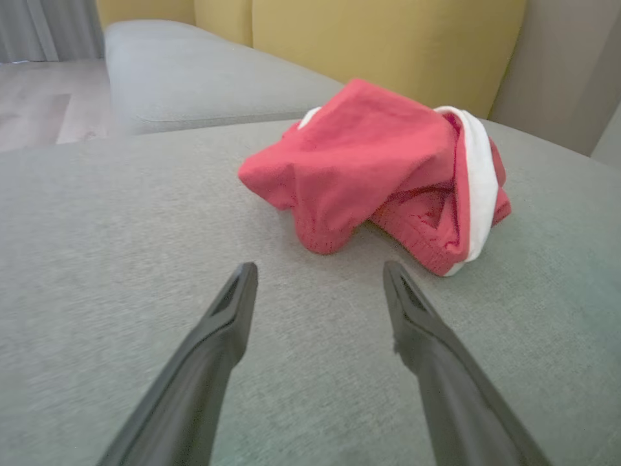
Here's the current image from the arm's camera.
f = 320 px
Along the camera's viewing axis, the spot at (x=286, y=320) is 164 mm out.
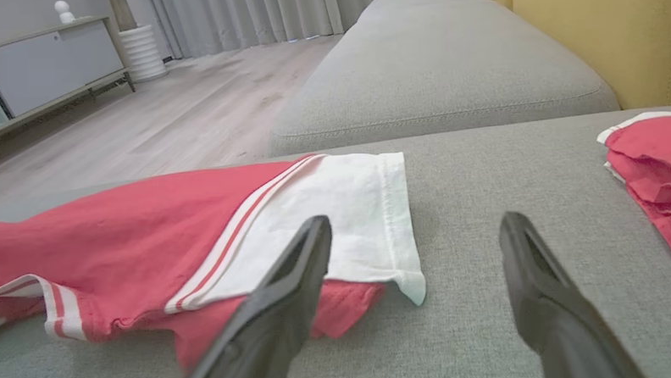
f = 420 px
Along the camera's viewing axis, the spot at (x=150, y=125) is 2245 mm out.
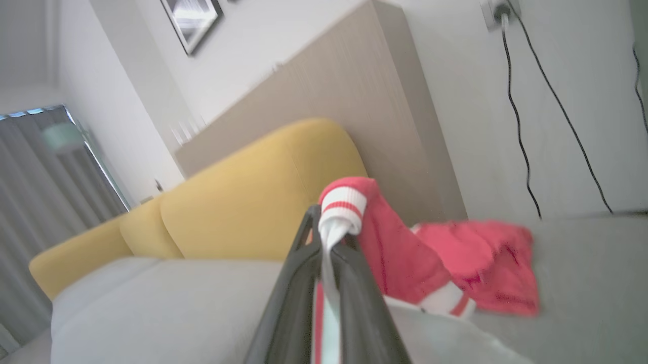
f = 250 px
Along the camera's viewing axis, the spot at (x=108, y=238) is 2066 mm out.
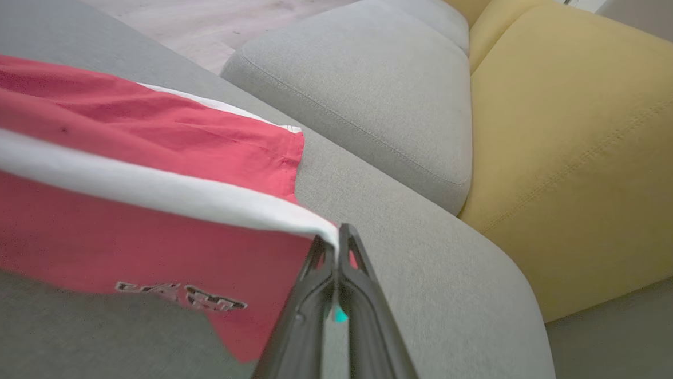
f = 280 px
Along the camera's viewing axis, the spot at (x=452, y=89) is 842 mm out.
